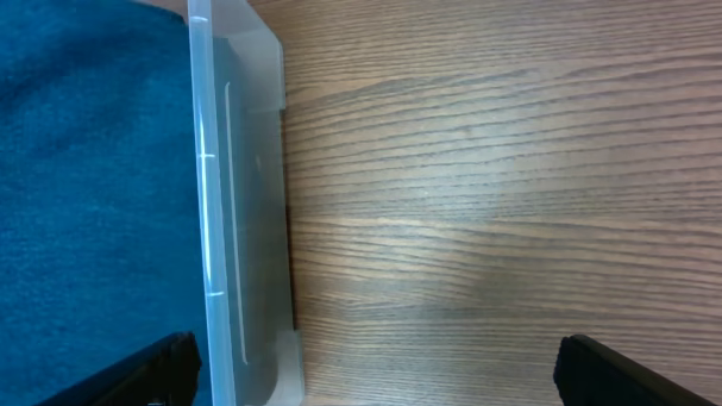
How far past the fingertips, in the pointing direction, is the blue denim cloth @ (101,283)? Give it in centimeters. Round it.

14 cm

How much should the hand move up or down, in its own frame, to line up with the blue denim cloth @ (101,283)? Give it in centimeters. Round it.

down by 8 cm

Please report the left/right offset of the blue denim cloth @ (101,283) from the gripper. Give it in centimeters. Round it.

left by 18 cm

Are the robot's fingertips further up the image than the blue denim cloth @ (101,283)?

no

